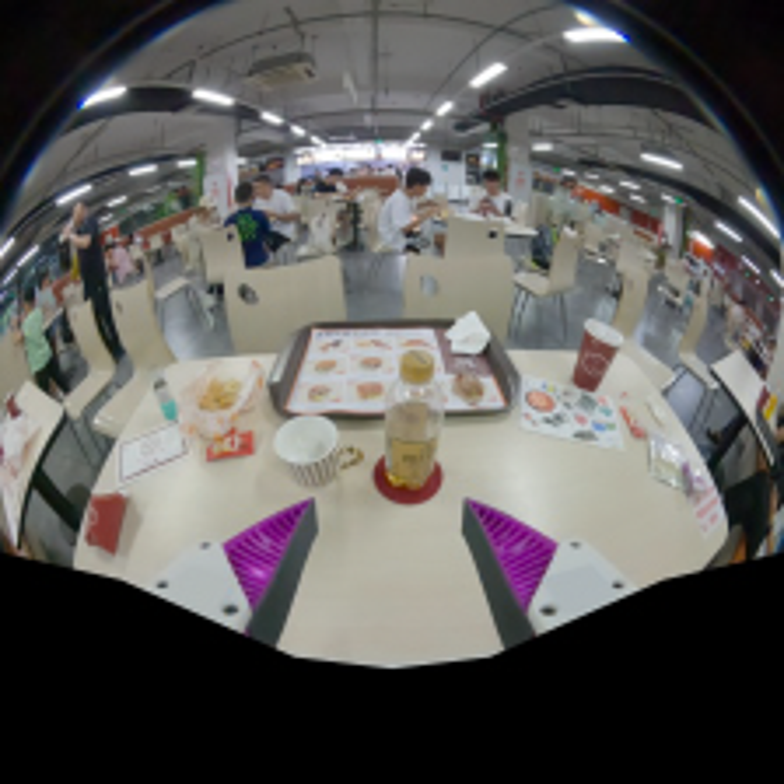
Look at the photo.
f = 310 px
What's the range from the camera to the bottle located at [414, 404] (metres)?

about 0.276 m

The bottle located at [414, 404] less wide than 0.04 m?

no

